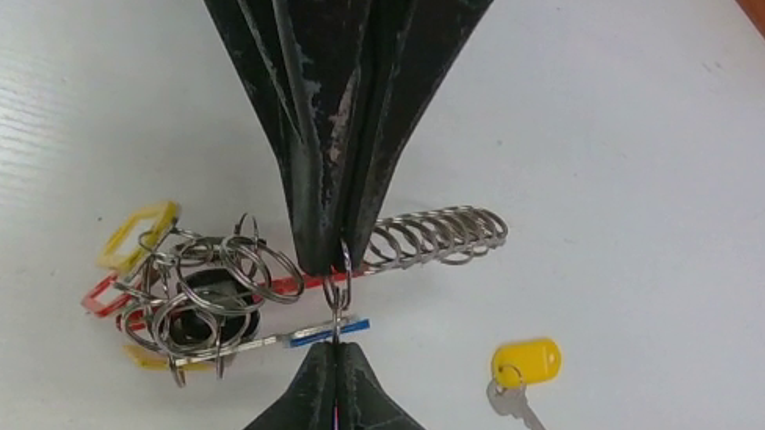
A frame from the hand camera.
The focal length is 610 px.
Viewing the camera frame correctly, on which side of the gripper is the yellow-tagged key at (530,361), left or right?
Answer:
Right.
Looking at the front of a transparency of this image, is the yellow tag at (123,251) on the right or left of the yellow-tagged key at (530,361)?
Answer:
Left.
Does a band rising from the image's bottom edge touch the yellow-tagged key at (530,361) before it touches the yellow tag at (123,251)?
Answer:
Yes.
If the robot kept only the left half of the image, would the yellow tag at (123,251) still be visible?
Answer:
Yes.
